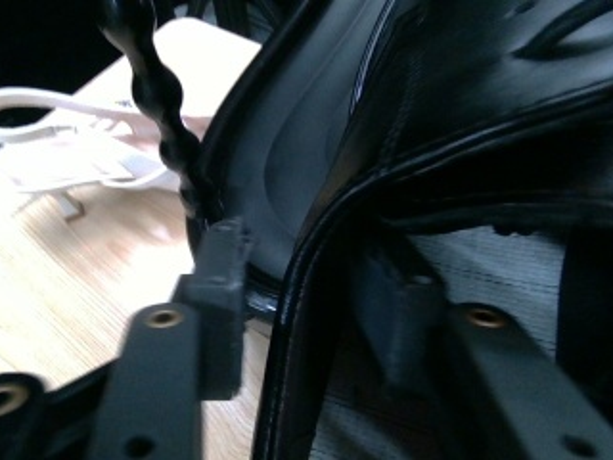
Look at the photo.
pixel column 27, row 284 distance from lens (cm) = 28.9
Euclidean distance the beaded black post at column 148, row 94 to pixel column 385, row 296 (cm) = 9.8
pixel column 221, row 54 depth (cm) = 42.0
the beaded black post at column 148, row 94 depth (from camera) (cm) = 12.7
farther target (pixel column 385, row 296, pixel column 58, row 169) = pixel column 58, row 169
